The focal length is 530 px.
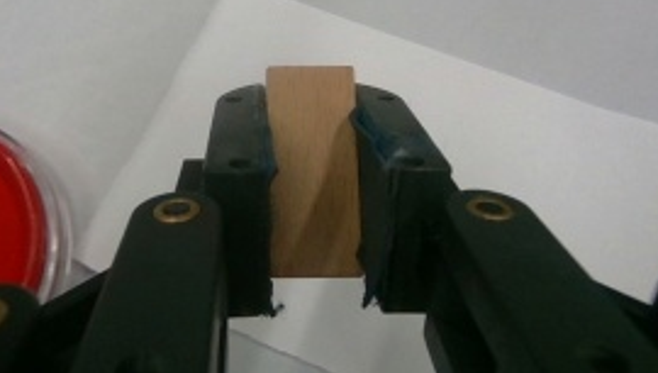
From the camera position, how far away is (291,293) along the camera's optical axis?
5.67 inches

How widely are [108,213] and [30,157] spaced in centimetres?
2.7

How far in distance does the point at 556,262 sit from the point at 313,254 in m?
0.04

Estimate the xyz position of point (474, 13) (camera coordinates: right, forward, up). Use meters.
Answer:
(0.045, 0.170, 0.055)

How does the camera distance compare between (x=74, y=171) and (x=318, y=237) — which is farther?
(x=74, y=171)

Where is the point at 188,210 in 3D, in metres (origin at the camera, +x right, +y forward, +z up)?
(-0.021, 0.077, -0.004)

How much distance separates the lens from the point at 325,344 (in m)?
0.14

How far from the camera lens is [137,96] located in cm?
15.5

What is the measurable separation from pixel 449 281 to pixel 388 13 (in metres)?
0.11

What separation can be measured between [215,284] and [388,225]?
1.29 inches

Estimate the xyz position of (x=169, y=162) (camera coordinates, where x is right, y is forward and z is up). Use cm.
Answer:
(-4.7, 15.0, 0.7)

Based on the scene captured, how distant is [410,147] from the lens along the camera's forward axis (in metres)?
0.09

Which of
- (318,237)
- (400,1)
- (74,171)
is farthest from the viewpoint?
(400,1)

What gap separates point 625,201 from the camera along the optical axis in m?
0.16

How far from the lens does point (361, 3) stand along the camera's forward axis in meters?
0.17

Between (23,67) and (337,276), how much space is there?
12.4cm

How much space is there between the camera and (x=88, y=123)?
15.2 cm

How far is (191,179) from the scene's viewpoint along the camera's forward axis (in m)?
0.09

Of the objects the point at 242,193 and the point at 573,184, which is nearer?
the point at 242,193

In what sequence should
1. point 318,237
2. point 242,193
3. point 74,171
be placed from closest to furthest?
point 242,193
point 318,237
point 74,171

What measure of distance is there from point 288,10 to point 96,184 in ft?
0.26

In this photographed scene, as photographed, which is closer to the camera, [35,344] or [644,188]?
[35,344]

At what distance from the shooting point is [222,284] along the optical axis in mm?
69
